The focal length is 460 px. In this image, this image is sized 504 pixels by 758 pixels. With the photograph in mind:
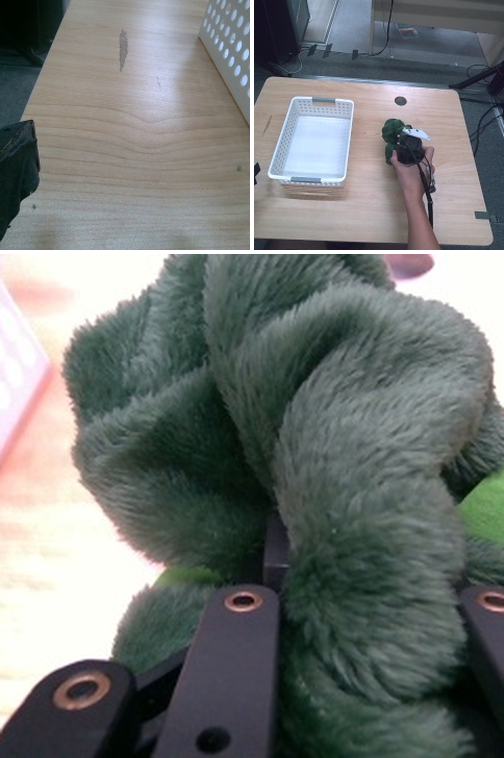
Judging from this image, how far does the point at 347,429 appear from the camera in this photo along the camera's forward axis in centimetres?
7.7

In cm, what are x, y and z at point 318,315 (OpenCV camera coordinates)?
(1.2, -3.4, 8.1)

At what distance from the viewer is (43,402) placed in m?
0.255

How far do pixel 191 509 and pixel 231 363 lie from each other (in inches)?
1.40

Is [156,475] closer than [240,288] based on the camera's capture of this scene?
No

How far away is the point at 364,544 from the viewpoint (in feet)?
0.231

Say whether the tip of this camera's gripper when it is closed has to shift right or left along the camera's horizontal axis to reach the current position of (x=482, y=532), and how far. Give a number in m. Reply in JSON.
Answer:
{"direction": "right", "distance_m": 0.026}

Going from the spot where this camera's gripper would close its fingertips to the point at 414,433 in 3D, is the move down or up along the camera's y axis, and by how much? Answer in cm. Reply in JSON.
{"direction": "up", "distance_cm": 1.8}

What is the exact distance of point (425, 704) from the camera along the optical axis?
6.4 cm

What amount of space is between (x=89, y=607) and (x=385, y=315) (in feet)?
0.510

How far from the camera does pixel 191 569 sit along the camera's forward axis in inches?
4.36

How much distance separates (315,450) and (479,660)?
4.2cm

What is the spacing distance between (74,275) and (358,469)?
1.041ft

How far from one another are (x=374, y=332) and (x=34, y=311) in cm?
28.8

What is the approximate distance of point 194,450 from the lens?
103 mm

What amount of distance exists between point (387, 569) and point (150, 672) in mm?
40

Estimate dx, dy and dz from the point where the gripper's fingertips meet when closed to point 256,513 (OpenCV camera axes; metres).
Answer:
(-0.021, -0.005, 0.003)

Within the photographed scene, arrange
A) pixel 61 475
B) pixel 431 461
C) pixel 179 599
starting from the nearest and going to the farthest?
1. pixel 431 461
2. pixel 179 599
3. pixel 61 475

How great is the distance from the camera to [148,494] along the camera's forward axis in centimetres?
10.6

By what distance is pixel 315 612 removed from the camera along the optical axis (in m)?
0.073

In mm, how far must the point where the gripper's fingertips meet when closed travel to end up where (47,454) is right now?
175

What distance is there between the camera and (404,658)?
0.065 m

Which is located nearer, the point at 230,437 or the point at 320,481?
the point at 320,481

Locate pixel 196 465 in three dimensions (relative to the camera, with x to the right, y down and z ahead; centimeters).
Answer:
(-1.2, -0.9, 10.6)

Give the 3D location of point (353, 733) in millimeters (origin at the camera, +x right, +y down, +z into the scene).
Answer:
(15, 32, 63)

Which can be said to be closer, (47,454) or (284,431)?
(284,431)

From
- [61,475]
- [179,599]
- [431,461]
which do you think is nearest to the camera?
[431,461]
